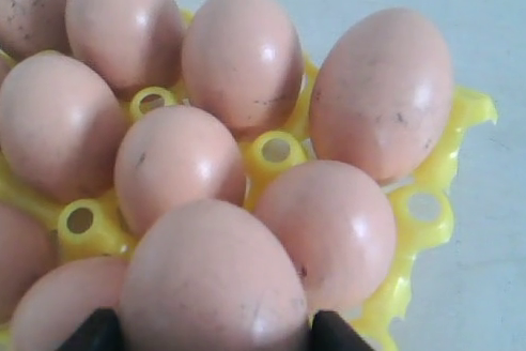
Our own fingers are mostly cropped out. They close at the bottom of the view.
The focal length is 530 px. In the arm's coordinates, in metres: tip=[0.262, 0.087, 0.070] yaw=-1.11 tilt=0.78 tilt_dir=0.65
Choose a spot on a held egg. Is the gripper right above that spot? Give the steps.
Held egg: pixel (214, 283)
Going straight down, the gripper lands at: (216, 347)
Offset right in the picture ≈ 0.004 m
Offset up in the picture ≈ 0.008 m
Picture right, in the arm's axes = (cos(yaw), sin(yaw)) = (cos(-1.11), sin(-1.11)) = (0.445, -0.896)
Picture up, in the arm's axes = (-sin(yaw), cos(yaw)) = (0.896, 0.445)
Move = offset right * picture right + offset up * picture up = 0.004 * (0.445, -0.896) + 0.008 * (0.896, 0.445) = (0.009, 0.000) m
Goal = tip + move = (0.262, 0.087) + (0.009, 0.000) = (0.271, 0.087) m
Length of the move = sqrt(0.009^2 + 0.000^2) = 0.009 m
Lined up (within 0.02 m)? 0.009 < 0.02, so yes
